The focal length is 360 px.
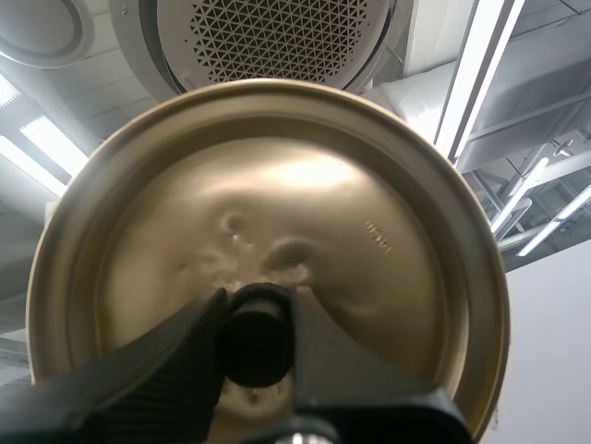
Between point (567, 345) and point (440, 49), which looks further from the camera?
point (440, 49)

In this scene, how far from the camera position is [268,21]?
381 mm

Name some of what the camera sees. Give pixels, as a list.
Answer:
- gold lid [370, 213]

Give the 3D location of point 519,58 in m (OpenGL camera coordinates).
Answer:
(1.285, 0.959, -2.101)

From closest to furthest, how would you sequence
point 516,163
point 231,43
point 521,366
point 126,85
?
point 231,43 → point 521,366 → point 126,85 → point 516,163

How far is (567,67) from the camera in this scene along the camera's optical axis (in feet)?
6.741

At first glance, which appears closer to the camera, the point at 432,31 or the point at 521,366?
the point at 521,366

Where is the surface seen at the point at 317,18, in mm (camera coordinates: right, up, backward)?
(17, 223, -394)

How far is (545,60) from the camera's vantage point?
2.075 metres

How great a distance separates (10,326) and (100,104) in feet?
5.756

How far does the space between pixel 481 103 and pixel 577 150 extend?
6.512 ft

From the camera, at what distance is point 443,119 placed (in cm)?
206.2

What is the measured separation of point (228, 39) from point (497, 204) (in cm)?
480.5

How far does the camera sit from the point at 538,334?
53.7 centimetres

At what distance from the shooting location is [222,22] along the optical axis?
0.369 metres

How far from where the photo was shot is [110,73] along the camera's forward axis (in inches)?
80.63

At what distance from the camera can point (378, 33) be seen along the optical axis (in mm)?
422

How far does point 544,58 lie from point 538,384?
224.5 cm
